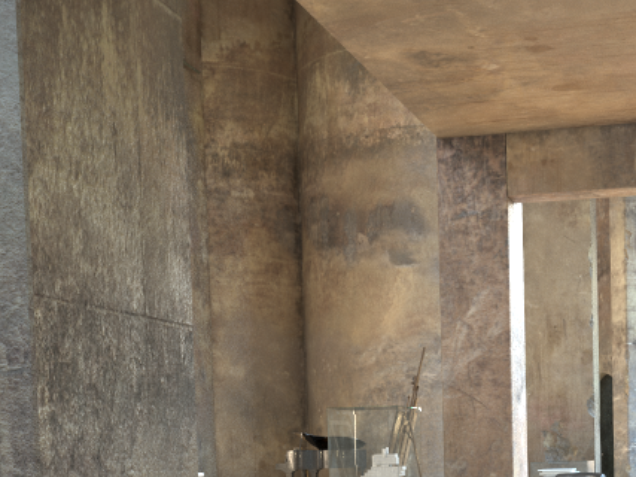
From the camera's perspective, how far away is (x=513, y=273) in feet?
37.6

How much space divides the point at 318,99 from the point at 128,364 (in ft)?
75.6

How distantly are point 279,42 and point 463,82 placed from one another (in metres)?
18.9

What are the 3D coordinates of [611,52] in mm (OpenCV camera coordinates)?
(2012, -1254, 9288)

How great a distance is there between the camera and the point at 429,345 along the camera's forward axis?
25286 millimetres

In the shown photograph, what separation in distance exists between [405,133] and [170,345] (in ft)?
70.4

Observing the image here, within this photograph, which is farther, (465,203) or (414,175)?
(414,175)

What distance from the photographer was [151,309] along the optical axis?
15.3 ft

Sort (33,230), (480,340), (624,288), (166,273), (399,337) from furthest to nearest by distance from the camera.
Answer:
(399,337) > (624,288) > (480,340) > (166,273) > (33,230)

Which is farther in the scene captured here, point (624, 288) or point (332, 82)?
point (332, 82)

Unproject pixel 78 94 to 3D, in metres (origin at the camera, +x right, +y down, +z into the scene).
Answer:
(-0.73, -0.42, 4.34)

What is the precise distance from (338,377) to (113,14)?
21.7 m

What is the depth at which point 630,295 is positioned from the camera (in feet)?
55.5

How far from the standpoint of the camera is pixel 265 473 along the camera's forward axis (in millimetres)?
26781

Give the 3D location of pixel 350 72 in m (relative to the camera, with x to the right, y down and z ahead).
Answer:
(0.67, -3.11, 26.64)

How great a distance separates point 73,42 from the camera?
435 cm

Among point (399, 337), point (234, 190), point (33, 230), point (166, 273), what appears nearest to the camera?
point (33, 230)

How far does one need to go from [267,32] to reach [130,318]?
2431 centimetres

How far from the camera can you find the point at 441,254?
37.8 feet

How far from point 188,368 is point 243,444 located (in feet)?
72.5

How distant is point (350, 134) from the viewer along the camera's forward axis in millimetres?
26482

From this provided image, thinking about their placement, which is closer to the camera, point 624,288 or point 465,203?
point 465,203

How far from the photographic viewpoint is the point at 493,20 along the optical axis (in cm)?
865
